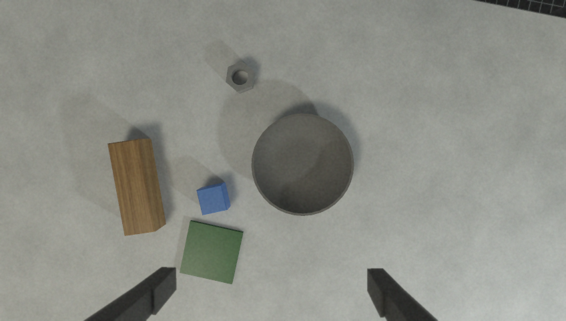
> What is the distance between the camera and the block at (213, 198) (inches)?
14.7 inches.
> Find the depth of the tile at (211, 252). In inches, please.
15.6 inches.
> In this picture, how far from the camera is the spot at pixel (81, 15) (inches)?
15.2 inches.
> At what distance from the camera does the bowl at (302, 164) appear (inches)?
15.3 inches.
